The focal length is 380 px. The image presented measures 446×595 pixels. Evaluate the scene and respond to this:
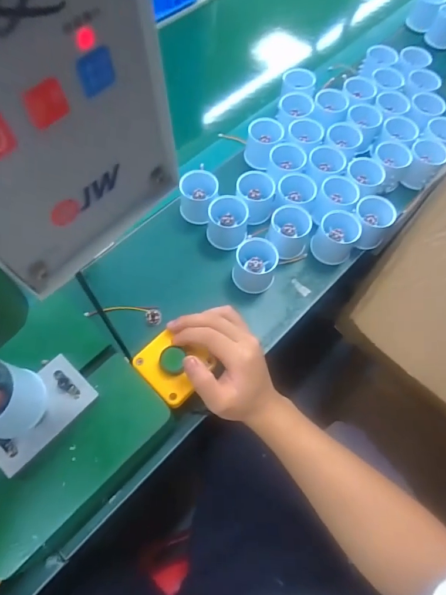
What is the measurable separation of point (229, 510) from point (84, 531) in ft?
0.720

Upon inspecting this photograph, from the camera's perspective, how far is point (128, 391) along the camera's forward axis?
381 millimetres

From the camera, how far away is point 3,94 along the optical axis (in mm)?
100

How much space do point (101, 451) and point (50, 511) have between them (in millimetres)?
61

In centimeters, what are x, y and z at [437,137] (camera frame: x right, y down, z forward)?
(32.6, -24.3, 58.2)

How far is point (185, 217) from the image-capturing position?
0.546 meters

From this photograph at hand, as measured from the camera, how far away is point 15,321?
150 mm

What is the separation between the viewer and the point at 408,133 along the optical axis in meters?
0.585

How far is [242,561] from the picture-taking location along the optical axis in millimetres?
504

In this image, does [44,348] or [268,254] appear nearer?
[44,348]

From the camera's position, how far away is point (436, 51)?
0.775 m

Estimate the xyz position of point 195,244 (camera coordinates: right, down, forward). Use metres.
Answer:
(-0.039, -0.074, 0.533)

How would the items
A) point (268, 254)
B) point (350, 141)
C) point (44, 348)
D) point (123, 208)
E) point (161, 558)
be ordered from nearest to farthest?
point (123, 208) < point (44, 348) < point (268, 254) < point (350, 141) < point (161, 558)

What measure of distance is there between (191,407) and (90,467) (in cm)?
11.7

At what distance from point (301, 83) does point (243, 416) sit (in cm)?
53.5

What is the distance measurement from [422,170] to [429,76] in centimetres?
20.5

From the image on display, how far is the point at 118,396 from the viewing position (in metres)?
0.379

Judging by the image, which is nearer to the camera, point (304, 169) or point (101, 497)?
point (101, 497)

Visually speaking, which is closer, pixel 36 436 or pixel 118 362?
pixel 36 436

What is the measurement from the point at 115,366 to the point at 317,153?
1.344ft

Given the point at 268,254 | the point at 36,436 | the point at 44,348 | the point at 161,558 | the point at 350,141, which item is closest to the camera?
the point at 36,436

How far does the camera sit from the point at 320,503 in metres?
0.391

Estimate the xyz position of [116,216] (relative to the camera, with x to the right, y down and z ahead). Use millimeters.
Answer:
(-47, -35, 167)
